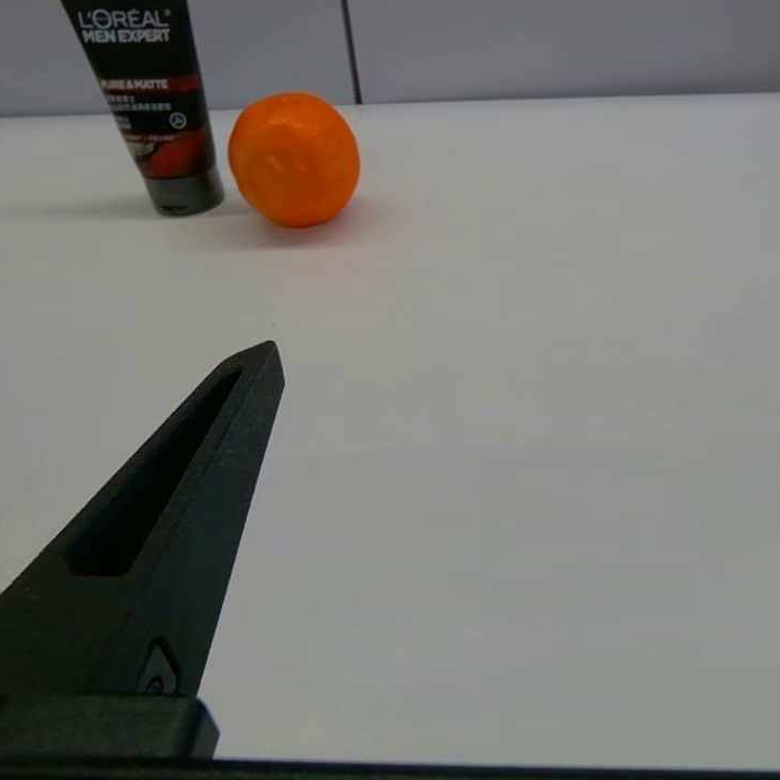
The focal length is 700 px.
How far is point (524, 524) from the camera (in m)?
0.248
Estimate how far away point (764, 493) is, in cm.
25.6
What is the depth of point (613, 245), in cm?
40.7
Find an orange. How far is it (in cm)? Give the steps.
Location: (291, 147)
Endpoints: (273, 96), (315, 223)
Apparent size = √((315 - 273)² + (223 - 96)²) = 134 px
Actual size ≈ 7.3 cm
Distance from the camera = focal length × actual size / apparent size = 700 × 7.3 / 134 = 38.1 cm
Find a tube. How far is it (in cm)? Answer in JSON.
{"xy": [132, 30], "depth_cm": 38.6}
